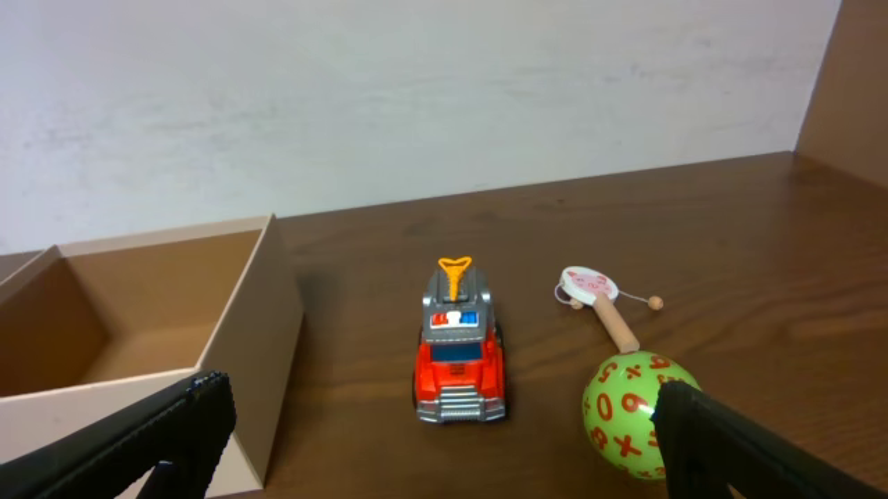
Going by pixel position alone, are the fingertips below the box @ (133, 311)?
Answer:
yes
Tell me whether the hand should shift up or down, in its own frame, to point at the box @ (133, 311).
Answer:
down
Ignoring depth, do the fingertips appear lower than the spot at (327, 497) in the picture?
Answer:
no
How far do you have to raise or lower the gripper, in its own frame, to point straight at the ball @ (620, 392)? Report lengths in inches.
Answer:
down: 3.8 inches
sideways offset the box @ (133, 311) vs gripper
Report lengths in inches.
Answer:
left: 11.1 inches
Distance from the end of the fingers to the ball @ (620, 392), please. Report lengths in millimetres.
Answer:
175 millimetres
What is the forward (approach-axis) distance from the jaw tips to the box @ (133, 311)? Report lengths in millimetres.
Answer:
274 millimetres
